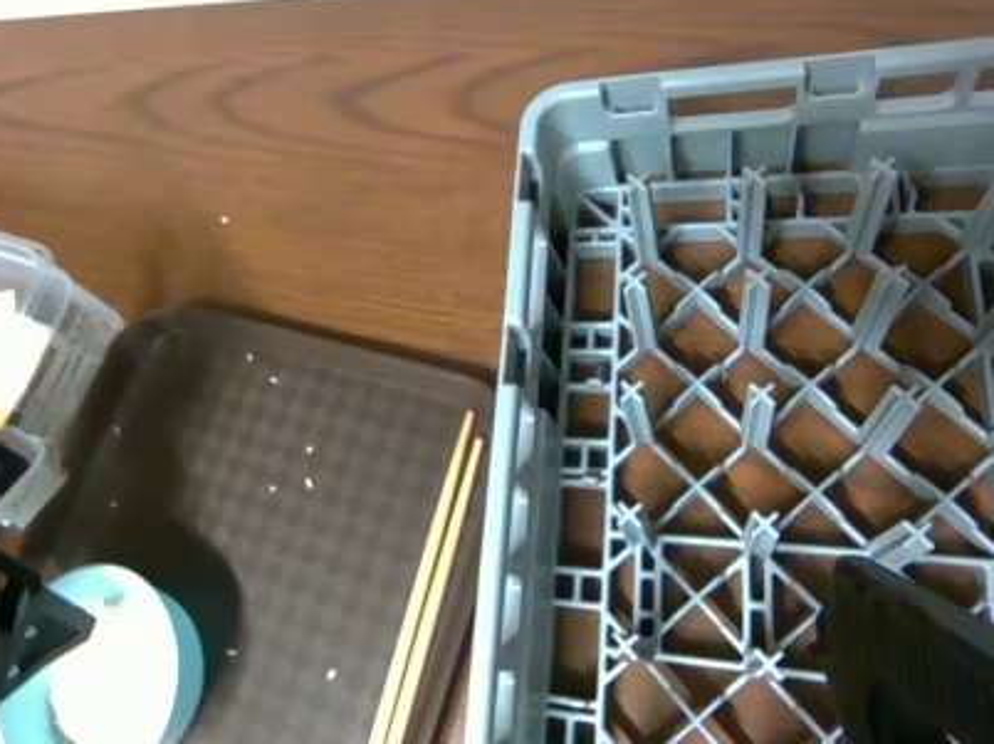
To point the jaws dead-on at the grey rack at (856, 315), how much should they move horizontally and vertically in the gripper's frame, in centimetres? right 22.6 centimeters / down 9.0 centimeters
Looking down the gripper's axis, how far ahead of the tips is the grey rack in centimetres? approx. 30.7 centimeters
